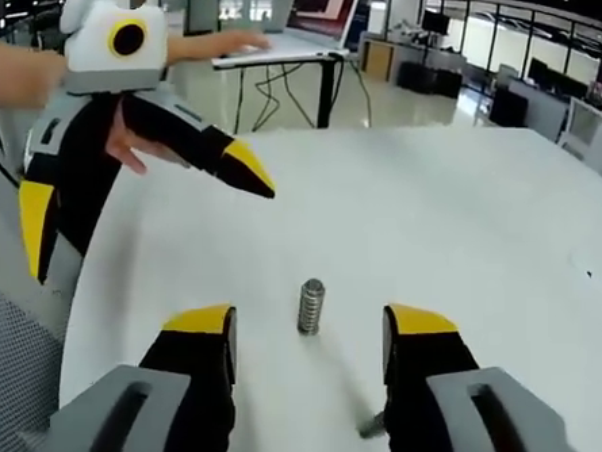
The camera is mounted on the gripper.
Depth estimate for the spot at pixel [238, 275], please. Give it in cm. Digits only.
25.3
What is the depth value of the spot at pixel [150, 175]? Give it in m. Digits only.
0.370
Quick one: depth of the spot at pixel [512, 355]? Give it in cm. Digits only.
18.3
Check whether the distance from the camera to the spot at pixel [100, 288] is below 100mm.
no
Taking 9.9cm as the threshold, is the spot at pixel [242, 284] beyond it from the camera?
yes
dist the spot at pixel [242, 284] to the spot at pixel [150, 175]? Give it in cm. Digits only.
24.1
